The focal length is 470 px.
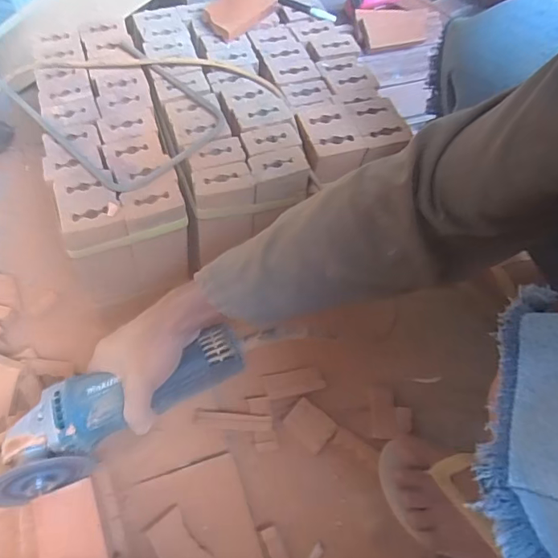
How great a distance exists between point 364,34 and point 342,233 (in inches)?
23.55

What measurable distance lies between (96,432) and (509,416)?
36.3 centimetres

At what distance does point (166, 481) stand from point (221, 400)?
0.113 meters

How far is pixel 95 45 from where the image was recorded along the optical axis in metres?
0.579

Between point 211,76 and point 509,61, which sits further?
point 211,76

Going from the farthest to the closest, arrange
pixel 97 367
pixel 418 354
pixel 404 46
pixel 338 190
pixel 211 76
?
pixel 404 46 → pixel 418 354 → pixel 211 76 → pixel 97 367 → pixel 338 190

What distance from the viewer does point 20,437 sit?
0.434 metres

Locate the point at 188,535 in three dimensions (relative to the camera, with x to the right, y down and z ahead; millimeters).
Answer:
(-102, 275, 533)

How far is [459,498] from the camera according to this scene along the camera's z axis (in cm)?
54.7

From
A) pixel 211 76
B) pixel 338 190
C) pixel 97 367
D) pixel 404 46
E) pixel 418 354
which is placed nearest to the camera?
pixel 338 190

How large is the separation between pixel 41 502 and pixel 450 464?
432mm

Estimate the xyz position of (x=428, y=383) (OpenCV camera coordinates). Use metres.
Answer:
(0.193, 0.134, 0.672)

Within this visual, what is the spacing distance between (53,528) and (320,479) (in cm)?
29.7

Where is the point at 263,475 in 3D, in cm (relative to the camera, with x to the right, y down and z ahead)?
(-2.3, 23.0, 58.6)

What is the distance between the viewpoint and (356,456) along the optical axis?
23.71 inches

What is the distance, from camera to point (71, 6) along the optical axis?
76.1 cm

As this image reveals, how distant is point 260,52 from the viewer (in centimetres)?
61.0

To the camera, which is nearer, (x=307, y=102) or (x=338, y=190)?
(x=338, y=190)

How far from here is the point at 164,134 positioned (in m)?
0.519

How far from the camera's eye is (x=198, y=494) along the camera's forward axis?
558 mm

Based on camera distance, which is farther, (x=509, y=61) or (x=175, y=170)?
(x=175, y=170)

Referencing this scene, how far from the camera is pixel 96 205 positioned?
46.3 cm

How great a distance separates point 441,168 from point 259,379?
1.235ft
